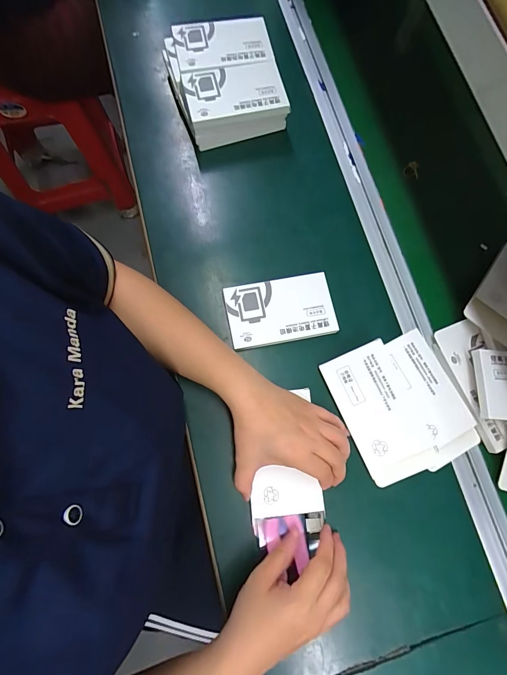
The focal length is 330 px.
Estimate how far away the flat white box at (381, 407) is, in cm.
39.5
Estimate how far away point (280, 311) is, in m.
0.42
